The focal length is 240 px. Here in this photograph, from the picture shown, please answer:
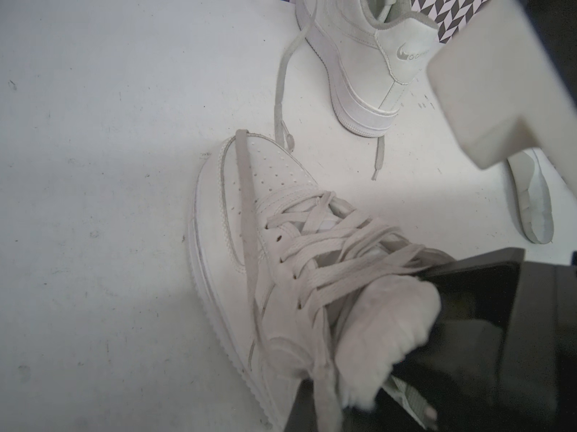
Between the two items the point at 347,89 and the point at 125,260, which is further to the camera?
the point at 347,89

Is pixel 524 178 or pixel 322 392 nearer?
pixel 322 392

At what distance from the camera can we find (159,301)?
0.558ft

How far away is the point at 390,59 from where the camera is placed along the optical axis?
0.241 meters

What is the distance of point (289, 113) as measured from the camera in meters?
0.291

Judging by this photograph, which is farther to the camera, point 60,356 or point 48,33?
point 48,33

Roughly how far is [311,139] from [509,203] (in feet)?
1.046

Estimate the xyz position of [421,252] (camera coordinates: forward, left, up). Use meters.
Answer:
(0.105, -0.061, -0.016)

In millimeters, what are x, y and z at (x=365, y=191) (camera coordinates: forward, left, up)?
(268, -88, 25)

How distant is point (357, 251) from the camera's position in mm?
107

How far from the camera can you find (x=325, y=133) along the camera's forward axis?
11.55 inches

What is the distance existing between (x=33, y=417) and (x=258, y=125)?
0.253 metres

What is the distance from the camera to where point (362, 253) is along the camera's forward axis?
105 millimetres

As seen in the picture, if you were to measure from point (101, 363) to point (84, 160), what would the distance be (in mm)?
140

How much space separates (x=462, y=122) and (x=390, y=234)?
61 mm

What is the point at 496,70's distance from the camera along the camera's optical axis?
0.173 feet

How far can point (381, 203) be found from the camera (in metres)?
0.267

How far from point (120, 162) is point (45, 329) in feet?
0.386

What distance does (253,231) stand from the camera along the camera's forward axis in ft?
0.451

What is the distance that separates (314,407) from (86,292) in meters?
0.167

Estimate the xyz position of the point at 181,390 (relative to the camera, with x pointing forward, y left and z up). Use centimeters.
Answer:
(15.1, 6.5, -10.1)

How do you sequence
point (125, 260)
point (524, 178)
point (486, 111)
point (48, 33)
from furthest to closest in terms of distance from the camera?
point (524, 178) > point (48, 33) > point (125, 260) > point (486, 111)

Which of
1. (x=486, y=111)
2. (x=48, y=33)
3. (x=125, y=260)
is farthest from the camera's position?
(x=48, y=33)
